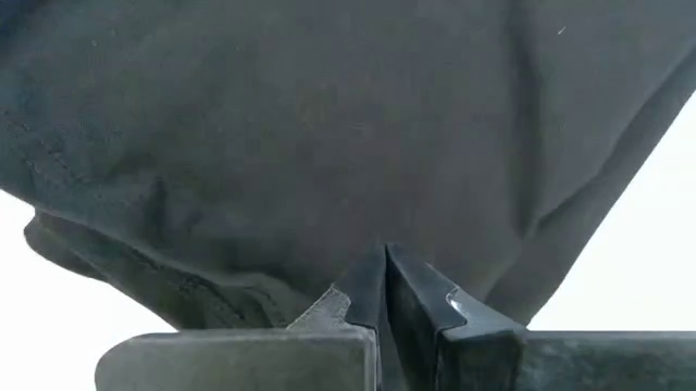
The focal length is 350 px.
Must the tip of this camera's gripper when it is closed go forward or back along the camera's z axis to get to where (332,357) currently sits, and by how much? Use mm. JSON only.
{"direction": "back", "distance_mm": 74}

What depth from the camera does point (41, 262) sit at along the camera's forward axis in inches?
6.04

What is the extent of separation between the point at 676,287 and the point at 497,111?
150mm

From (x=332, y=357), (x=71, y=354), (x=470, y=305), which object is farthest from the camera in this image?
(x=71, y=354)

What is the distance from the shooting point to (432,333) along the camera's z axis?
0.062m

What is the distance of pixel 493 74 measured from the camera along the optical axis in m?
0.172

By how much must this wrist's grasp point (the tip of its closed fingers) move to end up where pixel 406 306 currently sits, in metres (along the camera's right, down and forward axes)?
(0.002, 0.005, -0.031)

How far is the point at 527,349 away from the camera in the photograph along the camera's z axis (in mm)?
35

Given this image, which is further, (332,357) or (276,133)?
(276,133)

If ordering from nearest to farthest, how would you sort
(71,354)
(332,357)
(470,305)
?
(332,357) → (470,305) → (71,354)

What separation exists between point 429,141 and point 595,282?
4.90 inches

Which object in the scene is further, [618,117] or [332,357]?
[618,117]

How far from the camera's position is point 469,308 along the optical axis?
6.5 cm

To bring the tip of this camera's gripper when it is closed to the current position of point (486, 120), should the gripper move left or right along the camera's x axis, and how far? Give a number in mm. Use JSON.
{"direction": "right", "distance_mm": 56}

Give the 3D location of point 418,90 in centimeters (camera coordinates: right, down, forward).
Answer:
(3.2, -5.1, 16.6)

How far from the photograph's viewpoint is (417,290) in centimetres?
7.3

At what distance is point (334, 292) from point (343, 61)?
11.9 centimetres

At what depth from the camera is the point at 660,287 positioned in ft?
0.648

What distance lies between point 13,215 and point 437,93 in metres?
0.197

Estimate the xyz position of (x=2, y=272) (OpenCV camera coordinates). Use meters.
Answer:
(-0.148, 0.031, 0.149)

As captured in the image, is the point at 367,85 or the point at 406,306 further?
the point at 367,85

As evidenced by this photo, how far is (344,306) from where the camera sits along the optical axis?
66mm

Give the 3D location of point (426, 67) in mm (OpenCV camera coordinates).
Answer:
(36, -62, 166)

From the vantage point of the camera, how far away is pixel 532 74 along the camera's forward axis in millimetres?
171

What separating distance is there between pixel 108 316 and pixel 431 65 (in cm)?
18.7

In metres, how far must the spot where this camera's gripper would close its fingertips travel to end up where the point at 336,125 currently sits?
0.075

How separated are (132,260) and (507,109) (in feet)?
0.605
